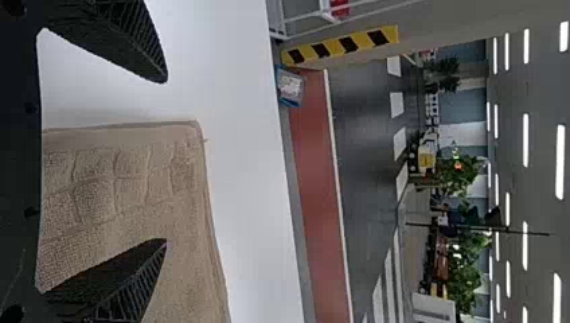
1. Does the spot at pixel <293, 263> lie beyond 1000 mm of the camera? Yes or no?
no
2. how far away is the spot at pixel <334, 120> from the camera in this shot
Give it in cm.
I'd estimate 310.8 cm.
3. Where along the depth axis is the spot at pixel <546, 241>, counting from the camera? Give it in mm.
Roughly 5678 mm from the viewpoint.
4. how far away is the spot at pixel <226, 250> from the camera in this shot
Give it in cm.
The camera is 36.1 cm from the spot at pixel <226, 250>.
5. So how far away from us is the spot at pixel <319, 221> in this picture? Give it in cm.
About 266.9 cm.
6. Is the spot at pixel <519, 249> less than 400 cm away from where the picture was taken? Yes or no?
no
